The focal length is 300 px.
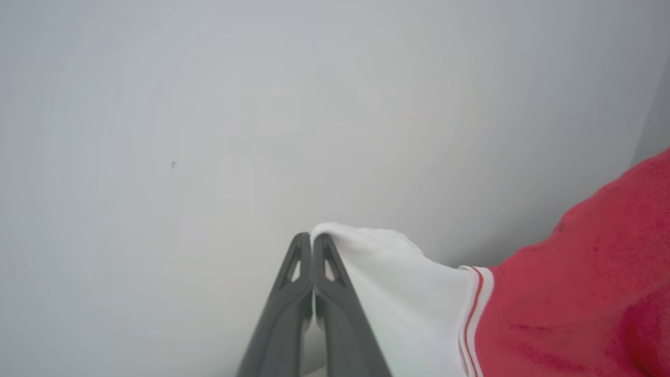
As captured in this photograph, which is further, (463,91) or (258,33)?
(463,91)

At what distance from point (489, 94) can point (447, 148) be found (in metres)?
0.08

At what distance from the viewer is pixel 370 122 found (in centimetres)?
34.5

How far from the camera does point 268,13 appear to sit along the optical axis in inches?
10.52

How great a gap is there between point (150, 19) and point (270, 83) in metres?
0.11

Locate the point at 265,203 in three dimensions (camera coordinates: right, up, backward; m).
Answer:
(-0.085, -0.019, -0.365)

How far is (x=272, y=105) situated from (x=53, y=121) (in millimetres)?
206

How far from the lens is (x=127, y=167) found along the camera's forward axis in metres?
0.29

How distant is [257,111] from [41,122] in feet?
0.66

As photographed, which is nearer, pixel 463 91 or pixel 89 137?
pixel 89 137

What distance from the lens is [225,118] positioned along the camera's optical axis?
0.30m

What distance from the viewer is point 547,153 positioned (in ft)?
1.49

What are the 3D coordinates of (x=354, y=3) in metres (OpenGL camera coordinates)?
(0.018, 0.173, -0.283)

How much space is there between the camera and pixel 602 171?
0.51m

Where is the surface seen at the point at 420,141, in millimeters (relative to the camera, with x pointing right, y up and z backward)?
(104, 57, -377)

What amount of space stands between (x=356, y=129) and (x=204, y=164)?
17.1 centimetres

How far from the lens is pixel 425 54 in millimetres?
322

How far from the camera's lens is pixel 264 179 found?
0.34 meters

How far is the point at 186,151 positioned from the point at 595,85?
1.698 ft

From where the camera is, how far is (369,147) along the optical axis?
14.23 inches
